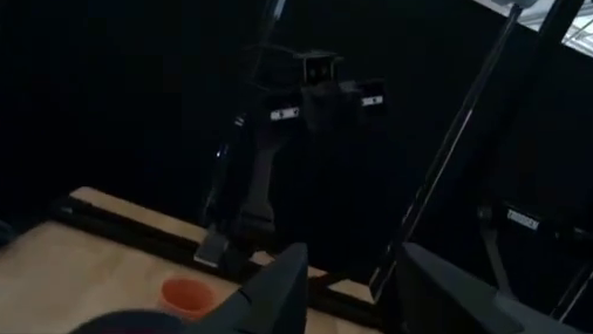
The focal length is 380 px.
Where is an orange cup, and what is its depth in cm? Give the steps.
Location: (186, 300)
Edge pixels: (161, 298), (213, 298)
Size in the image = 213 - 161 = 52 px
Actual size ≈ 7.2 cm
Depth = focal length * actual size / size in the image = 380 * 7.2 / 52 = 52.6 cm
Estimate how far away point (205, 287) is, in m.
0.545
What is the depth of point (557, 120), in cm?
149.2
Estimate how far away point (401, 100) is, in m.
1.422
